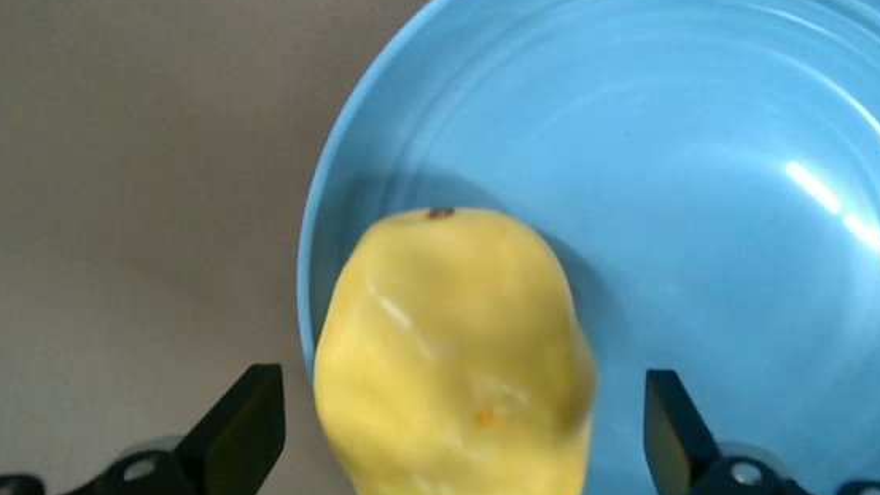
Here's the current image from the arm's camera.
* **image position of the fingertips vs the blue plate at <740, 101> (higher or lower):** Lower.
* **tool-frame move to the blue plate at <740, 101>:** 7 cm to the right; 7 cm up; 1 cm forward.
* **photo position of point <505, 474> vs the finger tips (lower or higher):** Lower.
